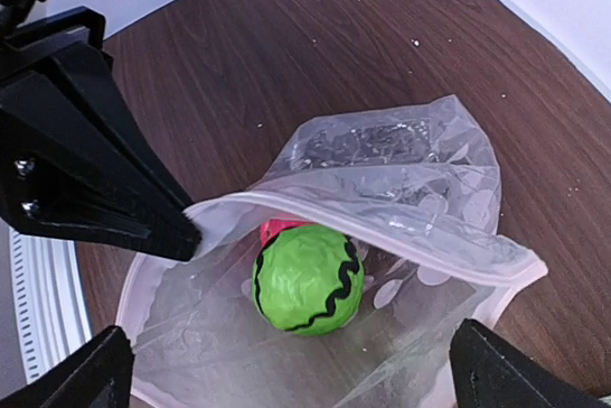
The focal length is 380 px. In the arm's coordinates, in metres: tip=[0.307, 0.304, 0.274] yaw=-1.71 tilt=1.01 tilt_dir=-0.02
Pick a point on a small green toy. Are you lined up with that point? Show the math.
Small green toy: at (308, 276)
Spot straight below the gripper: (347, 362)
Error right in the picture ≈ -0.015 m
Error up in the picture ≈ 0.055 m
Picture right, in the arm's axes = (cos(yaw), sin(yaw)) = (cos(-1.71), sin(-1.71)) = (-0.139, -0.990)
Picture up, in the arm's axes = (-sin(yaw), cos(yaw)) = (0.990, -0.139)
Move = error right × picture right + error up × picture up = -0.015 × (-0.139, -0.990) + 0.055 × (0.990, -0.139) = (0.057, 0.007) m
Goal = tip + move = (0.307, 0.304) + (0.057, 0.007) = (0.364, 0.311) m
Length of the move = √(0.057² + 0.007²) = 0.057 m
Lined up (within 0.02 m)? 0.057 ≥ 0.02, so no
